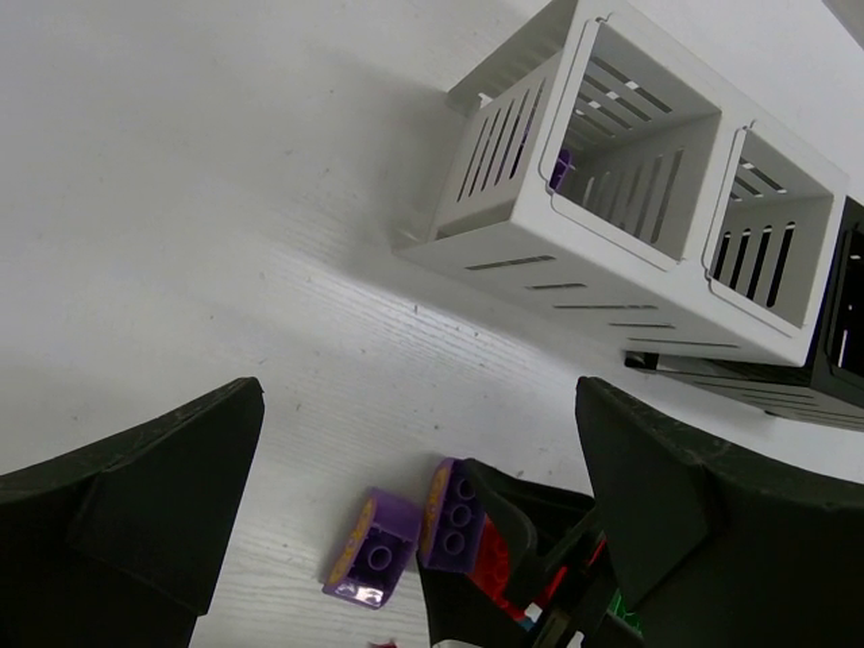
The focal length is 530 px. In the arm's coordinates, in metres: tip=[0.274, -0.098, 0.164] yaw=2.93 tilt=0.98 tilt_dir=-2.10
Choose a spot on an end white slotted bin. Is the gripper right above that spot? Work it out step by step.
End white slotted bin: at (682, 236)
Going straight down, the gripper lands at: (305, 366)
Gap right in the image: about 0.139 m
Gap up in the image: about 0.058 m
Image right, in the arm's axes = (cos(yaw), sin(yaw)) = (cos(2.93), sin(2.93)) = (-0.978, 0.210)
Image up, in the arm's axes = (-sin(yaw), cos(yaw)) = (-0.210, -0.978)
Move = gap right * image right + gap up * image up = 0.139 * (-0.978, 0.210) + 0.058 * (-0.210, -0.978) = (-0.148, -0.028) m
Target = tip + move = (0.274, -0.098) + (-0.148, -0.028) = (0.126, -0.126) m
Distance to move = sqrt((-0.148)^2 + (-0.028)^2) = 0.151 m
Lined up (within 0.02 m)? 0.151 >= 0.02, so no
